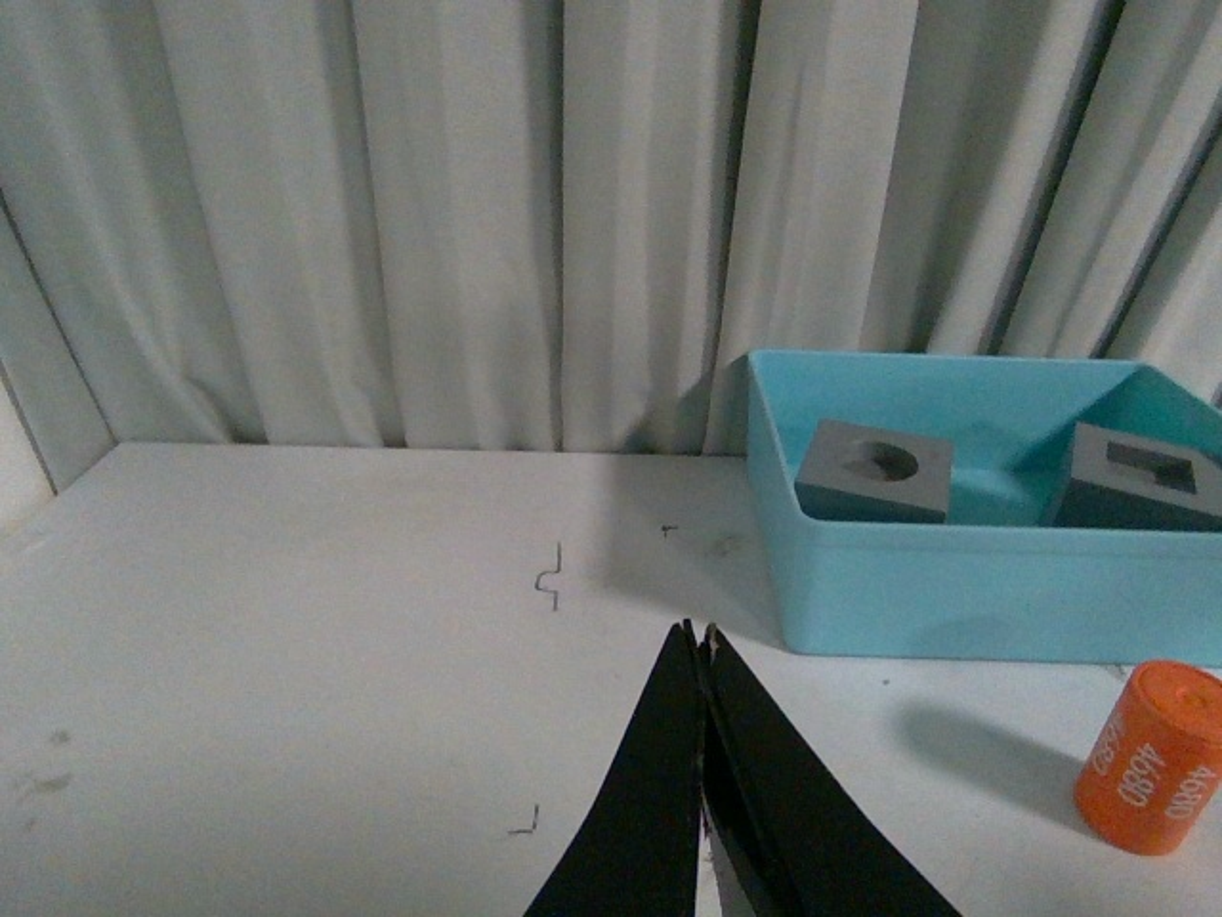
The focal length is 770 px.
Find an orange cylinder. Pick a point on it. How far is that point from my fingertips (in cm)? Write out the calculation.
Where the fingertips would meet: at (677, 630), depth ≈ 10.2 cm
Orange cylinder: at (1152, 772), depth ≈ 32.8 cm
Ahead = object depth − fingertip depth = 32.8 − 10.2 = 22.6 cm
Right of the fingertips ≈ 22.7 cm
Down from the fingertips ≈ 11.0 cm
Distance = √(ahead² + right² + down²) = √(22.6² + 22.7² + 11.0²) = 33.9 cm
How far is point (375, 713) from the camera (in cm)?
42.0
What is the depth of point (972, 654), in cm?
45.1
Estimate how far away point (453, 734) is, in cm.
40.8
